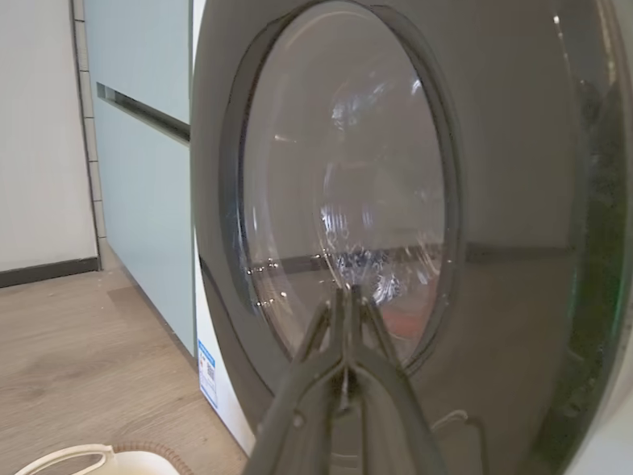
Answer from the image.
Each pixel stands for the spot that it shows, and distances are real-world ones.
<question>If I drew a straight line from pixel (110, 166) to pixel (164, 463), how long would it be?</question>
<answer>70.1 cm.</answer>
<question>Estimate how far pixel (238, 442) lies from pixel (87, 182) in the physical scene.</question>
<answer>79.2 cm.</answer>
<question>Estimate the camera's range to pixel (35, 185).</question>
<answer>100.8 cm.</answer>
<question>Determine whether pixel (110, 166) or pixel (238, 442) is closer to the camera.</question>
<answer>Pixel (238, 442).</answer>
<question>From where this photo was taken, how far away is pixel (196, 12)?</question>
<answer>46.8 cm.</answer>
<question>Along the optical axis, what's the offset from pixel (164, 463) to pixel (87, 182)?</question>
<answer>57.8 cm.</answer>
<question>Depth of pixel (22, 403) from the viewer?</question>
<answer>72.1 cm.</answer>
